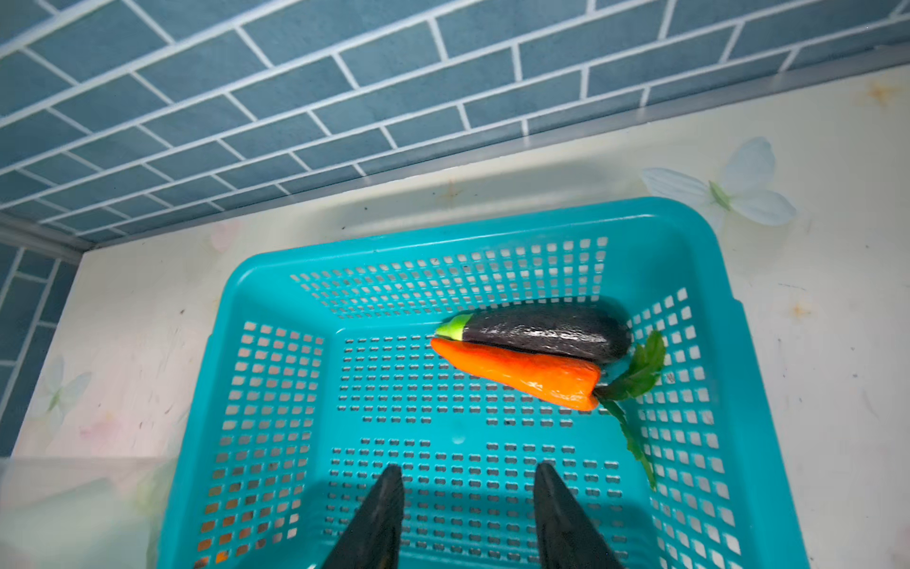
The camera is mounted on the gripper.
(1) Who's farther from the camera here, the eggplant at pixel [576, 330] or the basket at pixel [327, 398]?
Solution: The basket, I'd say.
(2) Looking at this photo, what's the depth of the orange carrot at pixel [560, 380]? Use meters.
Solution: 0.240 meters or so.
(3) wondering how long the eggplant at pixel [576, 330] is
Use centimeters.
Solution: Approximately 12.8 centimeters.
